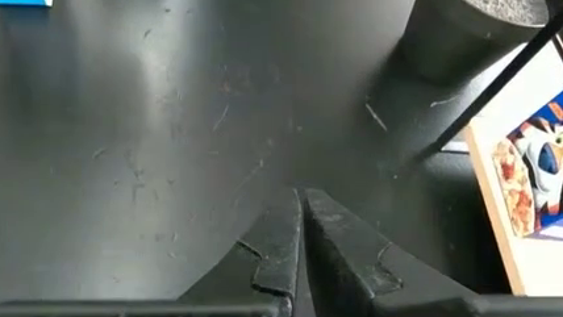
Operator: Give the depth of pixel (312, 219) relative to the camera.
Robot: 9.0 cm
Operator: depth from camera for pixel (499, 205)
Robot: 30.6 cm
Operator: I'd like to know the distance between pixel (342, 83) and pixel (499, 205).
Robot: 16.3 cm
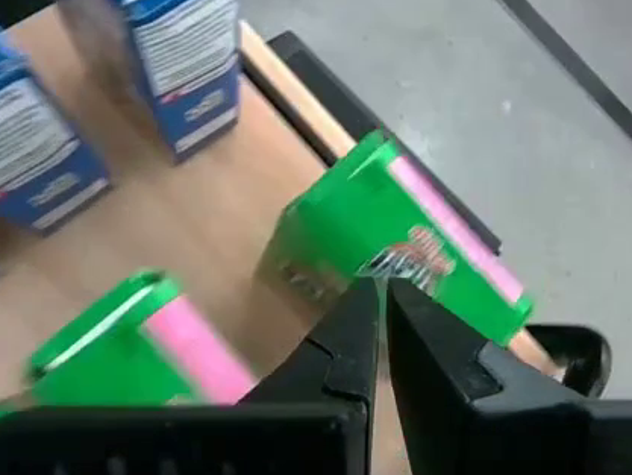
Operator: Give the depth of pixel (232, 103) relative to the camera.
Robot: 23.2 cm
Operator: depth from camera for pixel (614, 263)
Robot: 126.3 cm
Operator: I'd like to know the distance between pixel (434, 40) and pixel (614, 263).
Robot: 76.8 cm
